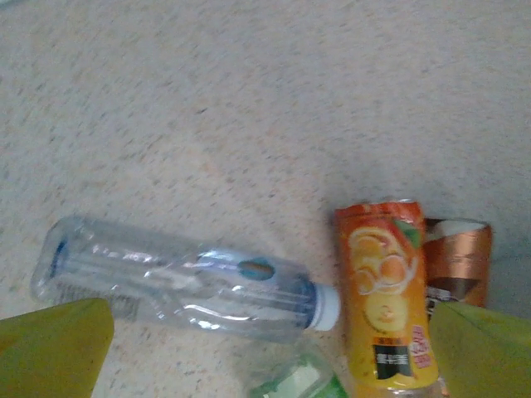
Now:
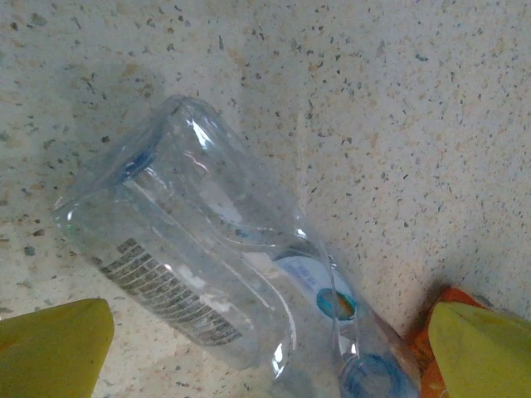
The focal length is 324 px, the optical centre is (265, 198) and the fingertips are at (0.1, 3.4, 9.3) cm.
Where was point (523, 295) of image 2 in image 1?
[425, 180]
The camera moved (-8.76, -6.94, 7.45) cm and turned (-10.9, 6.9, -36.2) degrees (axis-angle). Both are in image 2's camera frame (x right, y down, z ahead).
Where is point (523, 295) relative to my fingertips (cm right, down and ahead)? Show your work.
Match in image 1: (425, 180)
Lens distortion: small
Corrected for the turn = (425, 180) rotated by (10.9, -6.9, 36.2) degrees = (381, 206)
Disparity in x = 381 - 523 = -142 px
Pixels from centre = 381 - 265 = 116 px
Depth = (focal length × move right - pixels from centre × move ahead) / disparity = (324 × (-8.76) - 116 × 7.45) / (-142) = (-2838.24 - 864.2) / (-142) = -3702.44 / (-142) = 26.1 cm
Right of the camera ≈ 21.0 cm
Down from the camera ≈ 7.9 cm
Offset = (right, down, depth) - fingertips = (21.0, 7.9, 26.1) - (0.1, 3.4, 9.3) = (20.9, 4.5, 16.8) cm
Between the fingers? no
